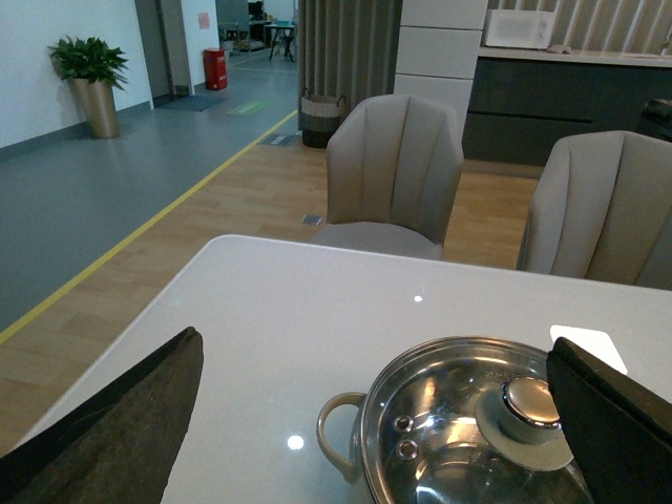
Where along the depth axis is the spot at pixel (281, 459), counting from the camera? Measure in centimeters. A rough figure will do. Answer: About 45 centimeters from the camera.
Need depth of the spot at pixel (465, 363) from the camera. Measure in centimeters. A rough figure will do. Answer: It's 40 centimeters away.
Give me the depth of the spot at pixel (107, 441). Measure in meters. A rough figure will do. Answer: 0.07 meters, roughly.
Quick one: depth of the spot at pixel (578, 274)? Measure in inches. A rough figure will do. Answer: The depth is 47 inches.
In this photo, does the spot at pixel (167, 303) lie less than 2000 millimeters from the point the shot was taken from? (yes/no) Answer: Yes
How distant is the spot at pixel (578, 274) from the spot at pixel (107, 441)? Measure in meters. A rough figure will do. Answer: Around 1.34 meters, point to point.
